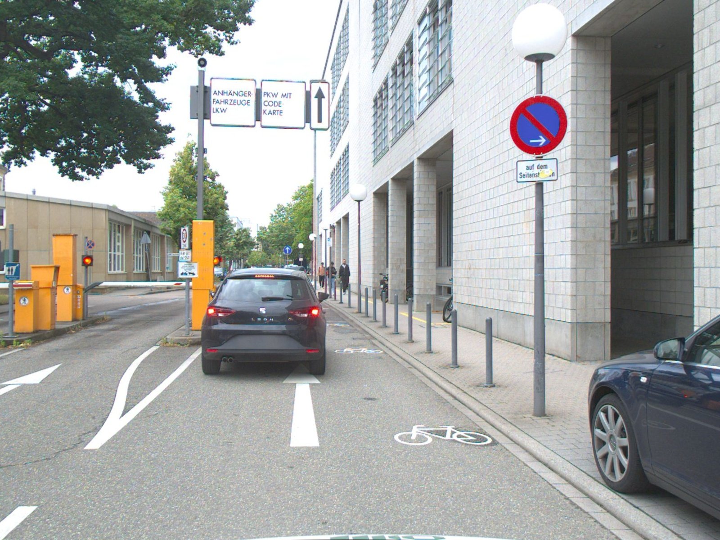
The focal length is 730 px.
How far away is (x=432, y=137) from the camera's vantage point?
2116cm

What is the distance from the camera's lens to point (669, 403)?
4.32 meters

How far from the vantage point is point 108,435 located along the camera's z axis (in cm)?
644

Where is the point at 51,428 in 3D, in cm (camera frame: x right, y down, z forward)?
(-286, 141, 672)

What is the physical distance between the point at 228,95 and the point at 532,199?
7466 millimetres

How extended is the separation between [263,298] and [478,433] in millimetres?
3753

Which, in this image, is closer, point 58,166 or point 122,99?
point 122,99

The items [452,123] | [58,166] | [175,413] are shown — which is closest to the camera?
[175,413]

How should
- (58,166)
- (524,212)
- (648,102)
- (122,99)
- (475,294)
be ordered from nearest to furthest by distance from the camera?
(524,212)
(648,102)
(475,294)
(122,99)
(58,166)

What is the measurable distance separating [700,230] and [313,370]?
16.7ft

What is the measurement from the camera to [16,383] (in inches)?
360

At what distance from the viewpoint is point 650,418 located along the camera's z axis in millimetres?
4539

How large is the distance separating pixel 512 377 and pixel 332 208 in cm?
5021

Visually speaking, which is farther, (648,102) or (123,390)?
(648,102)

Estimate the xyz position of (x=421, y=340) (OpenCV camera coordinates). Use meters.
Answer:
(1.24, 1.36, 14.66)

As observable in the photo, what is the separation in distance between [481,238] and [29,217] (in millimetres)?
34210

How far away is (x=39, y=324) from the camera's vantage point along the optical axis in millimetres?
15101

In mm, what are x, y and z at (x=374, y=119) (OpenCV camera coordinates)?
(663, -6757, 34105)

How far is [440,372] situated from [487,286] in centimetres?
565

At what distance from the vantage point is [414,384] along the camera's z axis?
9.44m

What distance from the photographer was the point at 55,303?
51.3 ft

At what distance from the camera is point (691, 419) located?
4058 millimetres

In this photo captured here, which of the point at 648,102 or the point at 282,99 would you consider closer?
the point at 648,102
